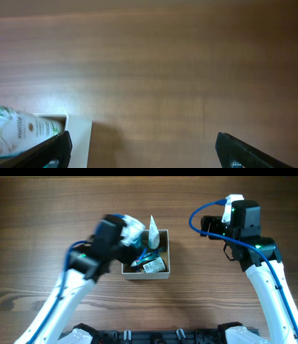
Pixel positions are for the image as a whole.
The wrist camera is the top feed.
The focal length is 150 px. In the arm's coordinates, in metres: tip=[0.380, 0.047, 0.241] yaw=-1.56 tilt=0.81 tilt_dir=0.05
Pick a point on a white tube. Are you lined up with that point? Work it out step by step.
White tube: pixel (23, 130)
Where the gripper would land if lowered straight down: (153, 142)
Error right in the image ≈ -0.186 m
Error up in the image ≈ 0.014 m
Image right, in the arm's axes = (cos(yaw), sin(yaw)) = (cos(-1.56), sin(-1.56)) = (0.011, -1.000)
Image up, in the arm's axes = (-sin(yaw), cos(yaw)) = (1.000, 0.011)
Move = error right * image right + error up * image up = -0.186 * (0.011, -1.000) + 0.014 * (1.000, 0.011) = (0.012, 0.186) m
Goal = tip + move = (0.380, 0.047) + (0.012, 0.186) = (0.392, 0.233) m
Distance to move = sqrt(0.012^2 + 0.186^2) = 0.186 m
Lined up (within 0.02 m)? 0.186 >= 0.02, so no
